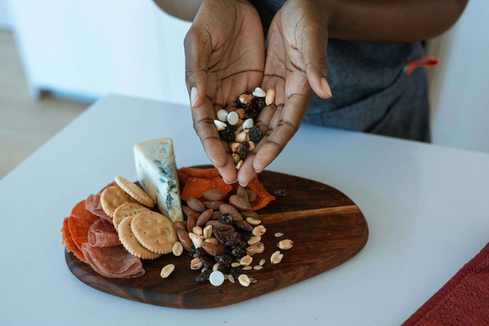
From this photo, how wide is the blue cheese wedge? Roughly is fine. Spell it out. four centimetres
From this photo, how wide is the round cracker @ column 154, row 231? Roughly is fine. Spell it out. five centimetres
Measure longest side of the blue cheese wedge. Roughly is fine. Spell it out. ten centimetres
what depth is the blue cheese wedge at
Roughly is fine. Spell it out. fifty-seven centimetres
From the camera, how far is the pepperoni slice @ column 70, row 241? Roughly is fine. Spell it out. fifty-three centimetres
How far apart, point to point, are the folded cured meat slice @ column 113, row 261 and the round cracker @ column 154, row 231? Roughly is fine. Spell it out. five centimetres
